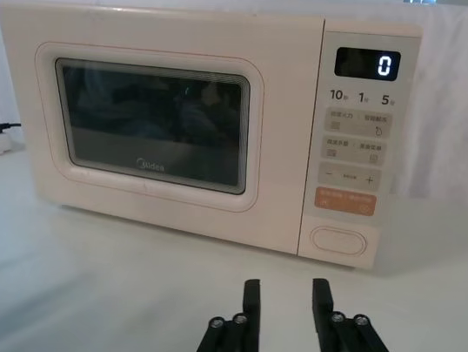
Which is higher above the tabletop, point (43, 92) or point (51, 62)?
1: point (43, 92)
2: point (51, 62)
2
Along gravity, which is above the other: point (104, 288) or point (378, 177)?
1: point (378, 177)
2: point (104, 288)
1
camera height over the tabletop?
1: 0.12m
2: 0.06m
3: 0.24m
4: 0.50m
3
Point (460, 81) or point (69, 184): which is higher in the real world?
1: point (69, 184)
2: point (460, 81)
2
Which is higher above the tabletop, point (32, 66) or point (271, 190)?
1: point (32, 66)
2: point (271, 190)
1
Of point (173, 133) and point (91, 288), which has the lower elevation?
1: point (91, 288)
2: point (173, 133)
1
